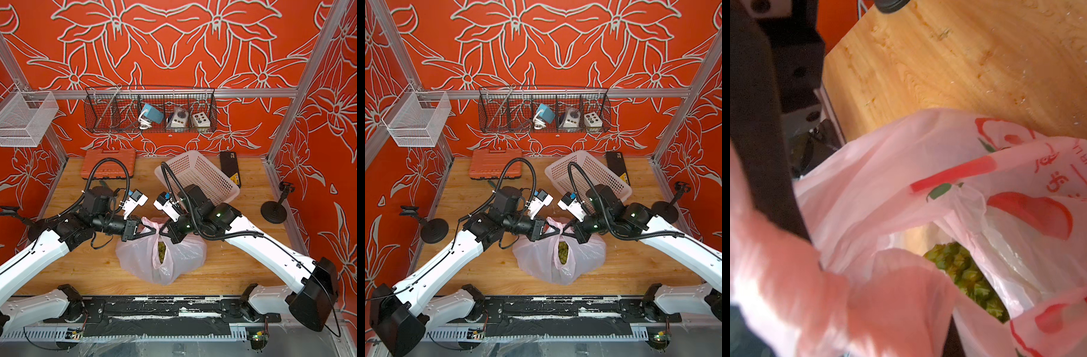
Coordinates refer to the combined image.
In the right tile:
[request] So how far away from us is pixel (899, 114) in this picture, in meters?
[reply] The depth is 0.415 meters.
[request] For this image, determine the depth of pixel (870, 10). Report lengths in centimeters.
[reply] 52.6 centimeters or so.
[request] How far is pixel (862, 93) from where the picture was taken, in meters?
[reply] Its depth is about 0.479 meters.
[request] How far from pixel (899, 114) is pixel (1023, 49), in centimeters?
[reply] It comes to 21.7 centimeters.
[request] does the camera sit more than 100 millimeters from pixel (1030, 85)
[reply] yep
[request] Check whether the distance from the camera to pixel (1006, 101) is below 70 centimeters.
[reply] yep
